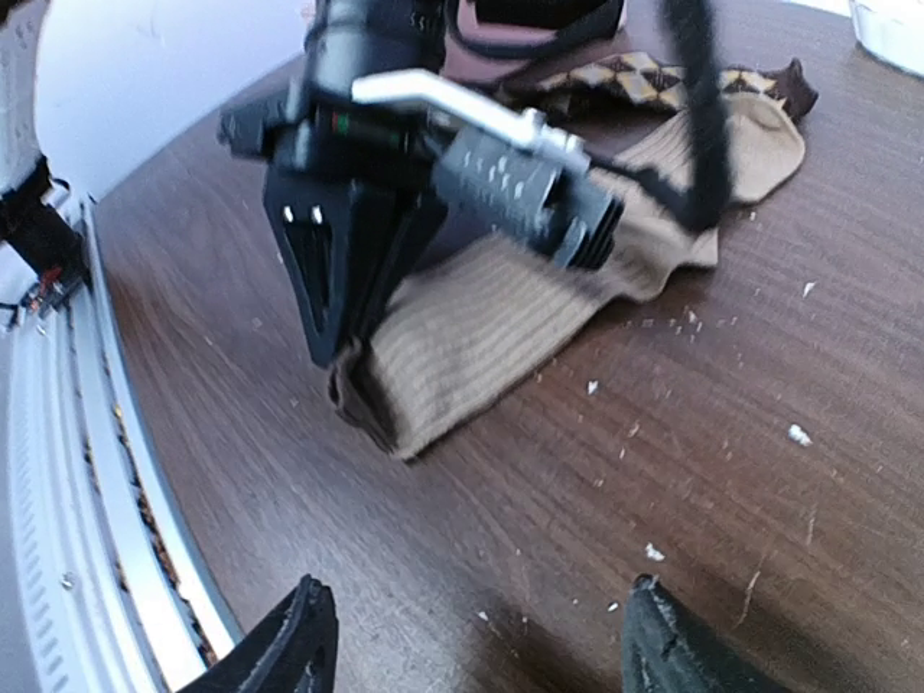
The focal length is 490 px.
1. Scanning sideways across the image, starting from which edge, left or right, would the dark brown argyle sock at (634, 77) turn up later?
1. left
2. right
1.
2. Was the camera aimed too far right to have the dark brown argyle sock at (634, 77) centred?
1. no
2. yes
1.
